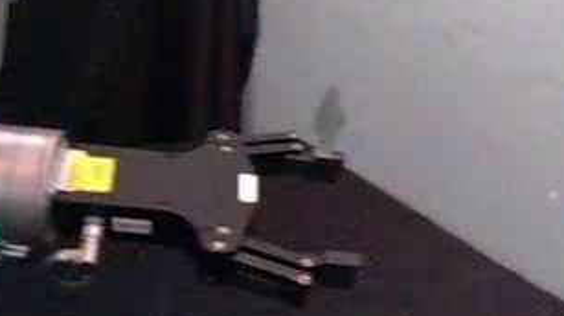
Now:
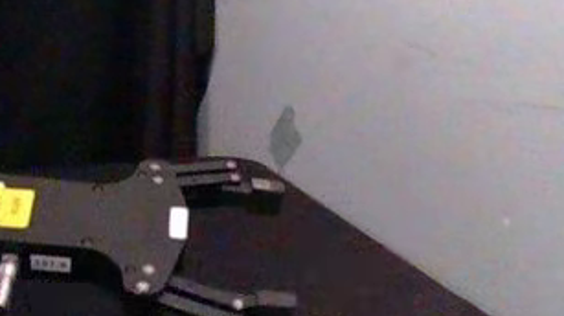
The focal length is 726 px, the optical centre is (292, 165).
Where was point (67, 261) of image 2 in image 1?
[146, 223]
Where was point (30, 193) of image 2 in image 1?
[111, 161]
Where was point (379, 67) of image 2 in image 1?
[424, 44]
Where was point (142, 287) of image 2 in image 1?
[218, 246]
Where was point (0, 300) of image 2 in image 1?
[89, 257]
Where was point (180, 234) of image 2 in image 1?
[250, 198]
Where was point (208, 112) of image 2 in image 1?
[253, 93]
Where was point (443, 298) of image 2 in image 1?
[489, 268]
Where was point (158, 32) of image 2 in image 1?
[205, 14]
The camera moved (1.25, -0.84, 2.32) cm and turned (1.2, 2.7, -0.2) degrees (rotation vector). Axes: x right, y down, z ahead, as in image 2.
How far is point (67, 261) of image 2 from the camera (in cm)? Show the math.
Same point in image 1: (146, 223)
Lens distortion: small
With the camera's turn undone = (146, 223) rotated by (-1.2, -2.7, 0.2) degrees = (109, 238)
Shift in x = 109 − 67 = 42 px
Pixels from centre = 109 − 292 = -183 px
Depth = (focal length × move right − pixels from centre × move ahead) / shift = (726 × 1.25 − (-183) × 2.32) / 42 = (907.5 − (-424.56)) / 42 = 1332.06 / 42 = 31.7 cm
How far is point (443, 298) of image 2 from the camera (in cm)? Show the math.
Same point in image 1: (489, 268)
Lens distortion: small
With the camera's turn undone = (489, 268) rotated by (-1.2, -2.7, 0.2) degrees = (453, 283)
Shift in y = 283 − 298 = -15 px
Pixels from centre = 283 − 165 = 118 px
Depth = (focal length × move down − pixels from centre × move ahead) / shift = (726 × (-0.84) − 118 × 2.32) / (-15) = (-609.84 − 273.76) / (-15) = -883.6 / (-15) = 58.9 cm
